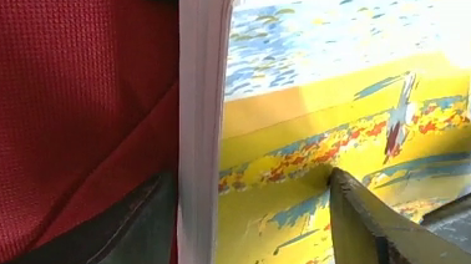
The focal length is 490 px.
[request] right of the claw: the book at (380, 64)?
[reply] Yep.
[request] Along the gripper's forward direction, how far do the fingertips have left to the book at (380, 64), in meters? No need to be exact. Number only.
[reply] 0.02
